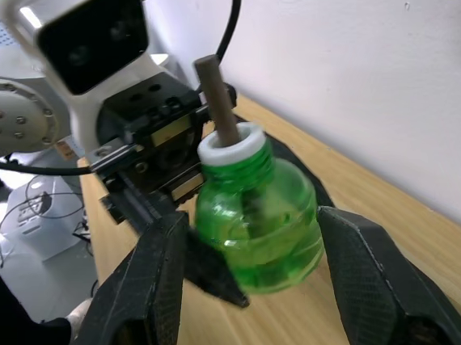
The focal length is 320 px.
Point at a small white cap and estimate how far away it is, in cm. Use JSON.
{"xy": [213, 154], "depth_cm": 9.8}
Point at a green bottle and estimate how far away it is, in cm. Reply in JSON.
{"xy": [256, 203], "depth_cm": 10.4}
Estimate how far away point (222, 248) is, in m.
0.107
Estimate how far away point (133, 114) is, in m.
0.134
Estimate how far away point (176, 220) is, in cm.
8.7
